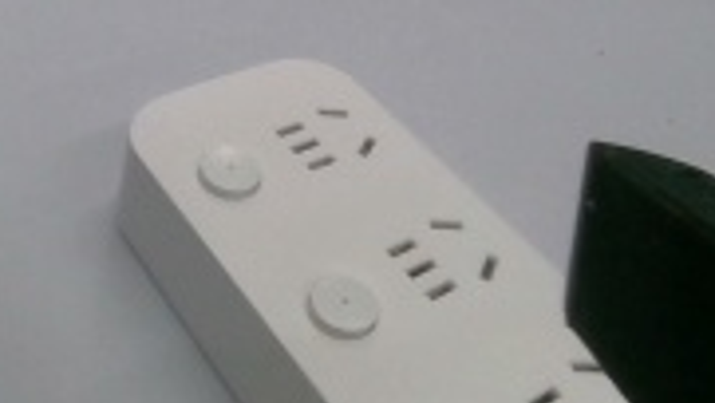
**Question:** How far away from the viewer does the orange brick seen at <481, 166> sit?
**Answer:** No orange brick in this image

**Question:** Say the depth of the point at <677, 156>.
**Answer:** 29.4 cm

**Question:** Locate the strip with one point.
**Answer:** <408, 329>

